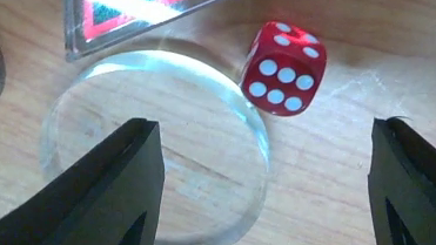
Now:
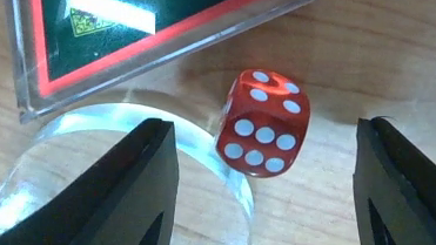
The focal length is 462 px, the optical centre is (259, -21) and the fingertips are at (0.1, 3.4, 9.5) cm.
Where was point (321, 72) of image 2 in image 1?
[337, 27]
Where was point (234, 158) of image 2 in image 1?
[258, 96]
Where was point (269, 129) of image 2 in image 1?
[290, 71]
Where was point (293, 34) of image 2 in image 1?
out of view
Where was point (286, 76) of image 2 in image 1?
[305, 30]
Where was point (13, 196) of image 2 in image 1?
[54, 131]
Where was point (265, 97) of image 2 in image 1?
[287, 43]
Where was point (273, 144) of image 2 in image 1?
[293, 85]
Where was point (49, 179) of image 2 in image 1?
[88, 117]
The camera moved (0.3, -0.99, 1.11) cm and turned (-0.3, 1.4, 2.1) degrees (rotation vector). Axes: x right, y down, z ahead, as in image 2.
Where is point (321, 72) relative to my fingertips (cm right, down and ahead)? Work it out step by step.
In image 1: (337, 27)
Lens distortion: small
With the camera's turn undone = (337, 27) rotated by (0.3, -1.4, -2.1) degrees = (327, 22)
Parallax in y = 22 - 72 = -50 px
Pixels from centre = 22 - (-21) = 43 px
Depth = (focal length · move down - pixels from centre · move ahead) / parallax = (462 · (-0.99) - 43 · 1.11) / (-50) = (-457.38 - 47.73) / (-50) = -505.11 / (-50) = 10.1 cm
Right of the camera = (x - centre x) · depth / focal length = (321 - 259) · 10.1 / 462 = 1.4 cm
Down from the camera = (y - centre y) · depth / focal length = (72 - (-21)) · 10.1 / 462 = 2.0 cm
From the fingertips = (right, down, depth) - fingertips = (1.4, 2.0, 10.1) - (0.1, 3.4, 9.5) = (1.3, -1.4, 0.6) cm
Between the fingers? maybe
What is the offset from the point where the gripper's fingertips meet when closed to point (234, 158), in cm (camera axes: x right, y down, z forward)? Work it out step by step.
In image 1: (258, 96)
Lens distortion: small
With the camera's turn undone = (258, 96) rotated by (0.3, -1.4, -2.1) degrees = (251, 94)
Parallax in y = 94 - 158 = -64 px
Pixels from centre = 94 - (-21) = 115 px
Depth = (focal length · move down - pixels from centre · move ahead) / parallax = (462 · (-0.99) - 115 · 1.11) / (-64) = (-457.38 - 127.65) / (-64) = -585.03 / (-64) = 9.1 cm
Right of the camera = (x - centre x) · depth / focal length = (234 - 259) · 9.1 / 462 = -0.5 cm
Down from the camera = (y - centre y) · depth / focal length = (158 - (-21)) · 9.1 / 462 = 3.5 cm
From the fingertips = (right, down, depth) - fingertips = (-0.5, 3.5, 9.1) - (0.1, 3.4, 9.5) = (-0.6, 0.1, -0.4) cm
Between the fingers? yes
